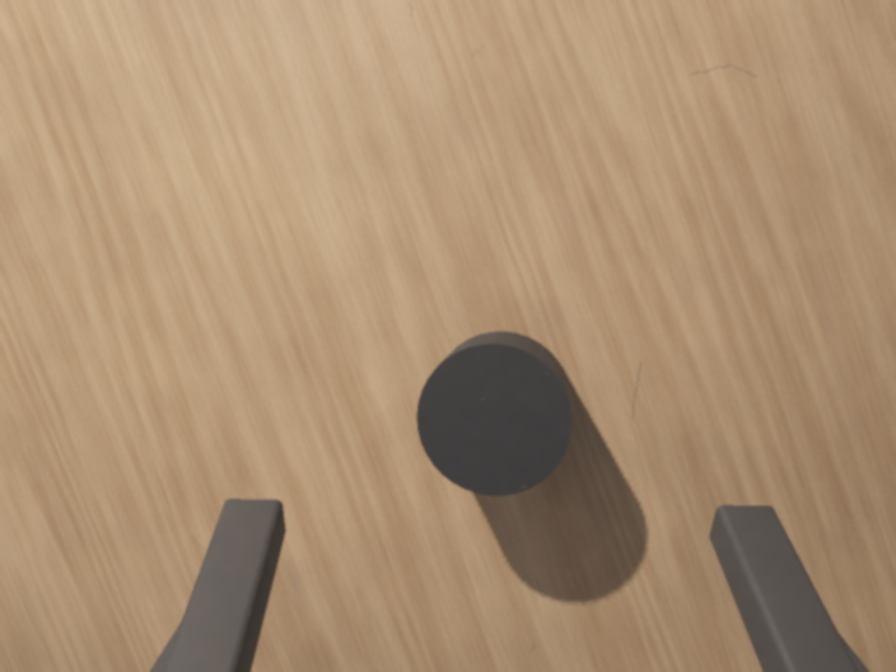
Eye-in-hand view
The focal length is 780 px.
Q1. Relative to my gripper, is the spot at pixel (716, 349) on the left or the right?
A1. right

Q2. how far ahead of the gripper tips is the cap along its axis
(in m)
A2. 0.056

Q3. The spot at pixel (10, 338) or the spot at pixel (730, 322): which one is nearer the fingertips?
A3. spot at pixel (730, 322)

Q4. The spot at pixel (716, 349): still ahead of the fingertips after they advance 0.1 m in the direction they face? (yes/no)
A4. No.

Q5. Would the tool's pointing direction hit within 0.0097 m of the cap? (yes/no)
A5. No.

